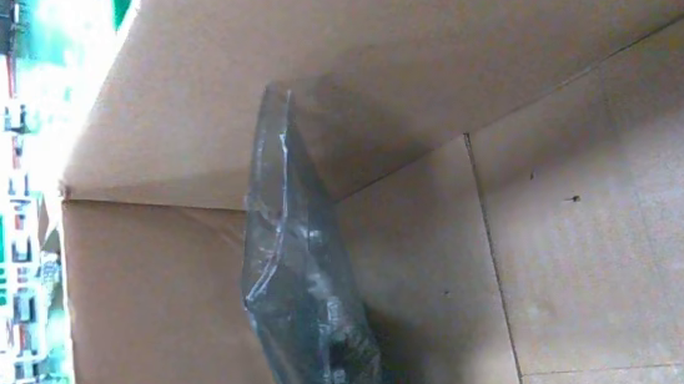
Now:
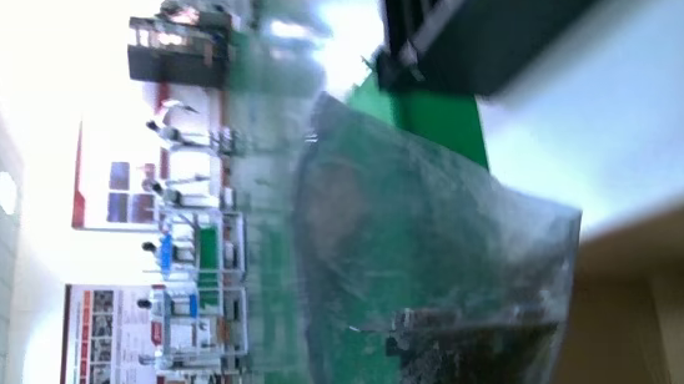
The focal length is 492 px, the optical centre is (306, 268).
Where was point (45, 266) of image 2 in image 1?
out of view
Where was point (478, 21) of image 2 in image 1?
out of view
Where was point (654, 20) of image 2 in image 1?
out of view
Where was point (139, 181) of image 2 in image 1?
out of view
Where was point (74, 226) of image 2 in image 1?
out of view
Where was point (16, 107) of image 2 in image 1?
out of view
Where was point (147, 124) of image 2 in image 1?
out of view
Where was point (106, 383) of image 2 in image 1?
out of view
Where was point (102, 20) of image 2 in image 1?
out of view
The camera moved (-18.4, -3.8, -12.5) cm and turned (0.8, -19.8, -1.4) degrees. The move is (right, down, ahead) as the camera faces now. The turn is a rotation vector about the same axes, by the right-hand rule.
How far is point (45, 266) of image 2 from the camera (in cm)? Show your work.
Same point in image 1: out of view, so can't triangulate
Estimated depth ≈ 735.1 cm
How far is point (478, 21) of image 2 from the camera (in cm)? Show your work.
Same point in image 1: out of view, so can't triangulate
Estimated depth ≈ 49.5 cm
